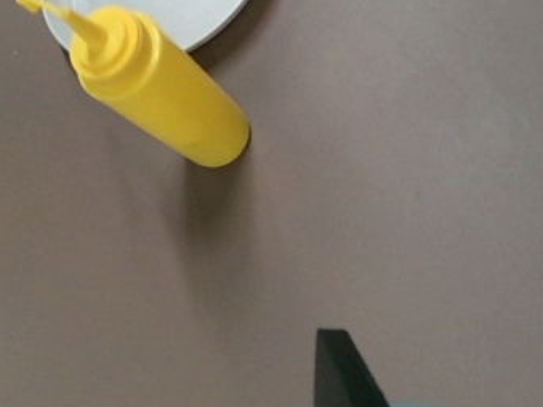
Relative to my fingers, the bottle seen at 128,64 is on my left.
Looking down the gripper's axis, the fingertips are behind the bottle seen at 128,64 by 5.1 inches.
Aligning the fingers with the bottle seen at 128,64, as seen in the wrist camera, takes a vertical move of 2.7 inches up.
